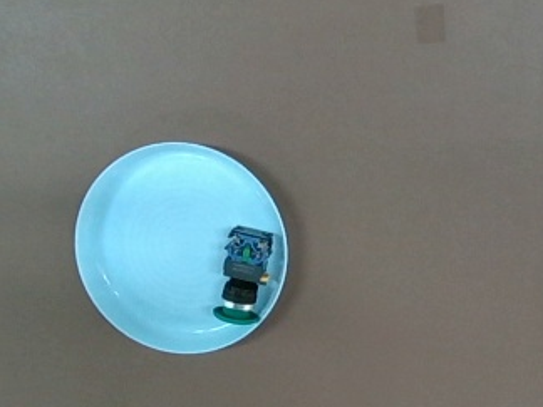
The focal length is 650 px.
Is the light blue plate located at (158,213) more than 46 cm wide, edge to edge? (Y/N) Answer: N
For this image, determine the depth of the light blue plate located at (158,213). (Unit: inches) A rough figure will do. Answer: About 22 in from the camera.
